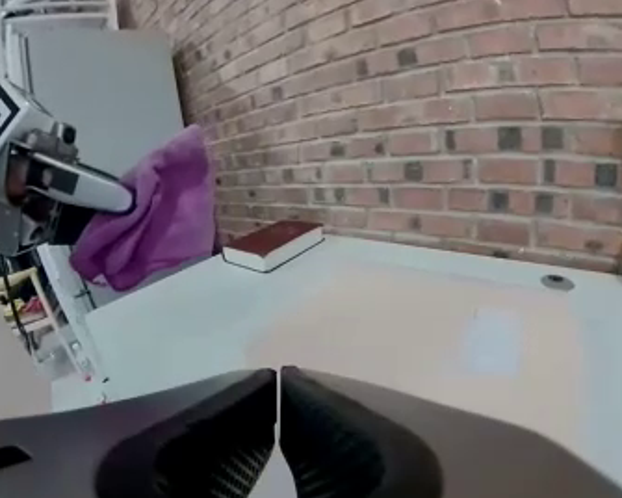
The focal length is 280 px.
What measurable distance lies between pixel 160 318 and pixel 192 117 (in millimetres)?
885

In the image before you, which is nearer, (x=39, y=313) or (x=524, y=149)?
(x=524, y=149)

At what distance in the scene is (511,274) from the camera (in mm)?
480

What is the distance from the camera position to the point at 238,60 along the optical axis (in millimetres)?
765

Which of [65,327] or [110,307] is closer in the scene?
[110,307]

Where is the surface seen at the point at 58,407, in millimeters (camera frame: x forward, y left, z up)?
(1058, 1325, -903)

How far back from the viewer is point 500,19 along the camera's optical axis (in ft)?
1.239

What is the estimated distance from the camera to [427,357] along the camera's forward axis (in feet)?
0.854

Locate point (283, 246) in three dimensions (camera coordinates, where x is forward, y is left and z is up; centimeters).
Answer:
(64.0, 6.3, 0.6)

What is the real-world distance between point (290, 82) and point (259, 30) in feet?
0.675

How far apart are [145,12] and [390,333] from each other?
5.409 ft

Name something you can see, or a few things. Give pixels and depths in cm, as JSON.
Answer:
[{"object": "board", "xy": [420, 320], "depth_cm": 31.1}]

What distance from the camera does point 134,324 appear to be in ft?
1.536

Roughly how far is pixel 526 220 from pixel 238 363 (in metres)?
0.582

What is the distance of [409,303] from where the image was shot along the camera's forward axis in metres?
0.344

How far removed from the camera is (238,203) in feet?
3.354

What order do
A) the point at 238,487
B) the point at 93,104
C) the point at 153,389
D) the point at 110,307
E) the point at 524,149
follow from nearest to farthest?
1. the point at 238,487
2. the point at 153,389
3. the point at 524,149
4. the point at 110,307
5. the point at 93,104

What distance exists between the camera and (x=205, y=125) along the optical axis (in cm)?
98.2
